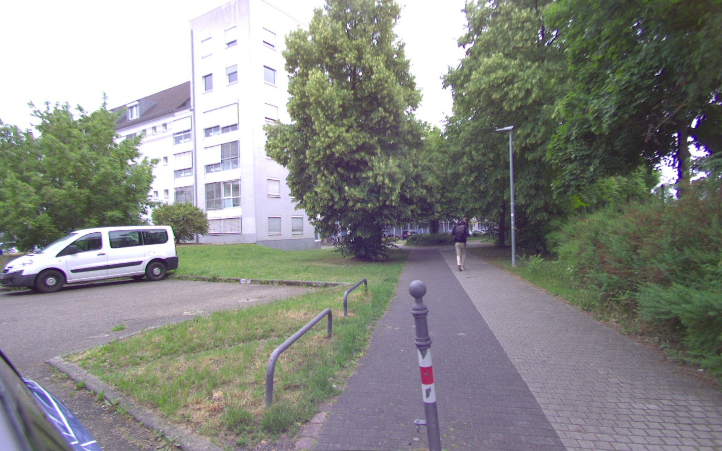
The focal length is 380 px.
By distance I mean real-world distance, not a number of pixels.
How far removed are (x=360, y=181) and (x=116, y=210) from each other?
12936mm

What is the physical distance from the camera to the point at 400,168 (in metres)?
15.8

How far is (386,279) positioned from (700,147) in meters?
10.5

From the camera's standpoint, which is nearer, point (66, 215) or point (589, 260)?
point (589, 260)

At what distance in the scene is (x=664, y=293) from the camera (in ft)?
13.5

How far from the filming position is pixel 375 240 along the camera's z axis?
17763mm

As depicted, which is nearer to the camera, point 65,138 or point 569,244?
point 569,244

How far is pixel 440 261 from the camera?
1708 centimetres

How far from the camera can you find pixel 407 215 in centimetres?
1479

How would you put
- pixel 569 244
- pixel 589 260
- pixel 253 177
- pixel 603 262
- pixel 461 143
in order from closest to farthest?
pixel 603 262
pixel 589 260
pixel 569 244
pixel 461 143
pixel 253 177

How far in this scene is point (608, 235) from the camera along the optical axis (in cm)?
653

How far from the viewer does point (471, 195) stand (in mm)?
15429

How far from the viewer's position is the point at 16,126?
58.3ft

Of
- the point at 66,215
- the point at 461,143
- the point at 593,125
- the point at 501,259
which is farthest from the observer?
the point at 66,215

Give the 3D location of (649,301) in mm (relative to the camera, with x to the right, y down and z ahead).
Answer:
(3961, 1010, 5048)

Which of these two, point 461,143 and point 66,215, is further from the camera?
point 66,215

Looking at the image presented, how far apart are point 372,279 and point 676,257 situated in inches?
282

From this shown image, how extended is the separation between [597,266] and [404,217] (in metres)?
9.19

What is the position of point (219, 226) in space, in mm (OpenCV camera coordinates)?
(-11453, 153, 31691)

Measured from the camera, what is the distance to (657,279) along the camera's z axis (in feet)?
15.2

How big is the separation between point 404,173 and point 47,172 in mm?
16659

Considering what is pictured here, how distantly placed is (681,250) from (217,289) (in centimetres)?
964

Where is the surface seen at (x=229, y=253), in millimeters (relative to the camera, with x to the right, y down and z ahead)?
(-7775, 1762, 23155)
